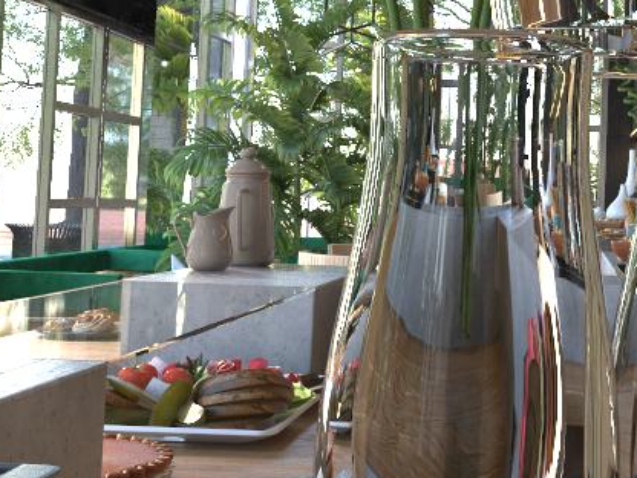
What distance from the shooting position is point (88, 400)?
3.95 ft

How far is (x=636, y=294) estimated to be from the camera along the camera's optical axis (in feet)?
1.78

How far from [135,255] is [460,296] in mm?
10546

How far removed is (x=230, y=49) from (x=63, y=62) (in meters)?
4.69

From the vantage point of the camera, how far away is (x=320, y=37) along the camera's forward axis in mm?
11718

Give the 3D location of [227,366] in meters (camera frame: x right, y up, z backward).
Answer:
(-0.12, -0.17, -1.87)

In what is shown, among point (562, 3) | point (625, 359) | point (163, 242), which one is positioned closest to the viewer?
point (562, 3)

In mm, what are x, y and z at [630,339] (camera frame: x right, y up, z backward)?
(125, -41, -541)

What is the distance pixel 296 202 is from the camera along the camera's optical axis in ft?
36.5

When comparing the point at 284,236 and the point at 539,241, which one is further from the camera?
the point at 284,236

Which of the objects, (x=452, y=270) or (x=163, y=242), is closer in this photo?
(x=452, y=270)

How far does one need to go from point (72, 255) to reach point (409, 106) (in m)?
9.88

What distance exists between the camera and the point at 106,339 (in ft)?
4.66

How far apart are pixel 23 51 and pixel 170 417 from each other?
8.22m

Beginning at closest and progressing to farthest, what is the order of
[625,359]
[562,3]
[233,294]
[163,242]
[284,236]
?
[562,3] → [625,359] → [233,294] → [284,236] → [163,242]

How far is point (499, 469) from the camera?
0.43m

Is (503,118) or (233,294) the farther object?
(233,294)

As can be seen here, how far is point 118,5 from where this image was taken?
10.9 meters

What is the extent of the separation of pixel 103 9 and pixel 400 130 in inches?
411

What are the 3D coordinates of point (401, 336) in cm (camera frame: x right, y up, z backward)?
(3, -3, -44)

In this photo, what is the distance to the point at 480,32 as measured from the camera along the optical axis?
1.43ft

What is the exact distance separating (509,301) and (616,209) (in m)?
5.88

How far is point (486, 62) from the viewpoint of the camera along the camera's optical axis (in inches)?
17.2
